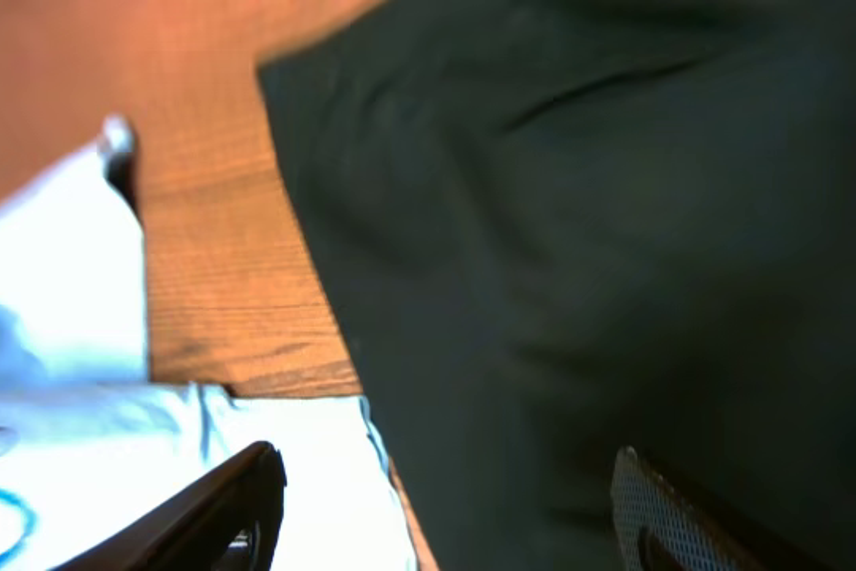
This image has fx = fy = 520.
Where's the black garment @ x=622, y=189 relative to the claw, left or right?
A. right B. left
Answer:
A. right
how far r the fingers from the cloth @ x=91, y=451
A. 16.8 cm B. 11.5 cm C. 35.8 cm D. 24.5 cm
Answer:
D. 24.5 cm
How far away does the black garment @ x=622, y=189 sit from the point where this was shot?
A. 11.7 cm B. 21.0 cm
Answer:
B. 21.0 cm
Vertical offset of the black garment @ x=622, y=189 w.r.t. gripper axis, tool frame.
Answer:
Up by 1.9 cm.
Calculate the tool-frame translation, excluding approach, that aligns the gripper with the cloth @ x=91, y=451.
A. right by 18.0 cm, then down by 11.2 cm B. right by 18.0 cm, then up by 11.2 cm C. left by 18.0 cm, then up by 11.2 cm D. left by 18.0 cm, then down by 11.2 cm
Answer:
D. left by 18.0 cm, then down by 11.2 cm
